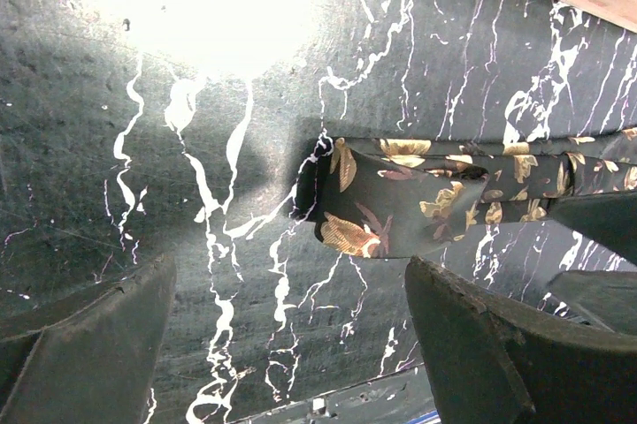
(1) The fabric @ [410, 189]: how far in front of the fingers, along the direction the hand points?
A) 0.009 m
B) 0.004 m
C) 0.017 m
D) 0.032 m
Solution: D
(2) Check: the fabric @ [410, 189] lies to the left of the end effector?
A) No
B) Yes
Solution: A
